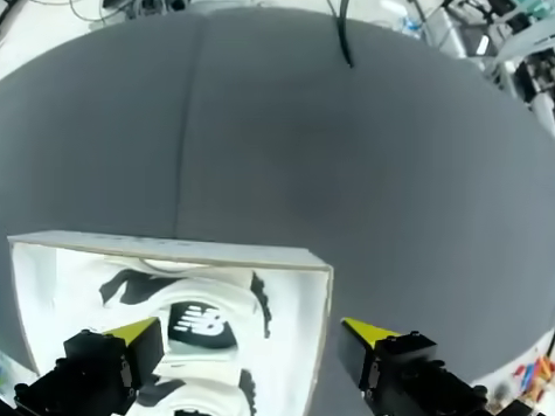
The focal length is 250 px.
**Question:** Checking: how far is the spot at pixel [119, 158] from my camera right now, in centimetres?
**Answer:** 27.5

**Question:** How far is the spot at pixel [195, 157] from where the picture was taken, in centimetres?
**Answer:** 28.5

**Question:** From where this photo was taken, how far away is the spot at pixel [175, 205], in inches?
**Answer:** 11.0

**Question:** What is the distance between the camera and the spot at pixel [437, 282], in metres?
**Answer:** 0.310

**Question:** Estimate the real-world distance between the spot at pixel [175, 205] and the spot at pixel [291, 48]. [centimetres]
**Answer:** 26.9

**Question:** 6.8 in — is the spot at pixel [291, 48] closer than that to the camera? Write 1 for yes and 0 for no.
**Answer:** 0

